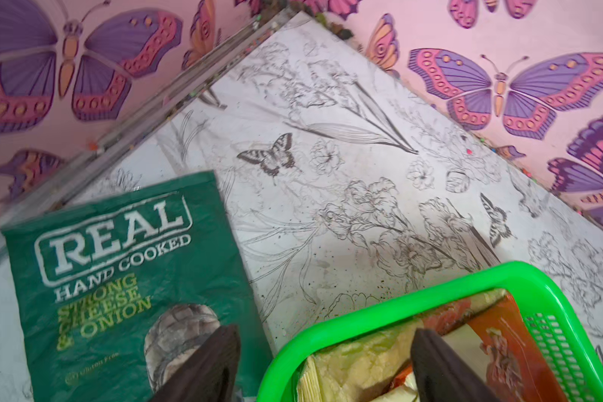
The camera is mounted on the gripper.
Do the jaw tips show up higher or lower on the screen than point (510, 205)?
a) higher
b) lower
b
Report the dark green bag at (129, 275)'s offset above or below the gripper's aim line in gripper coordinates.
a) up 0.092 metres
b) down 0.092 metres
b
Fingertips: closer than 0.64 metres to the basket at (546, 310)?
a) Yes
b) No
a
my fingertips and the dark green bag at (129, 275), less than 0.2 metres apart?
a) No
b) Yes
a
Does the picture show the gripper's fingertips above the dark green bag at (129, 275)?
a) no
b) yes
a
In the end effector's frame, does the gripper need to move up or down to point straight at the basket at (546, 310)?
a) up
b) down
b
